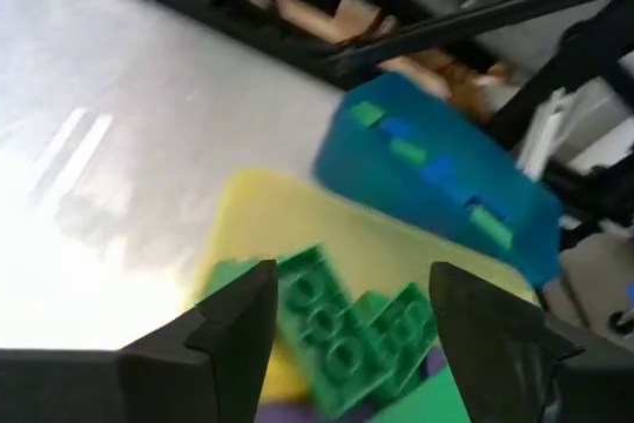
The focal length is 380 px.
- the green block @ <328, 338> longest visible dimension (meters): 0.064
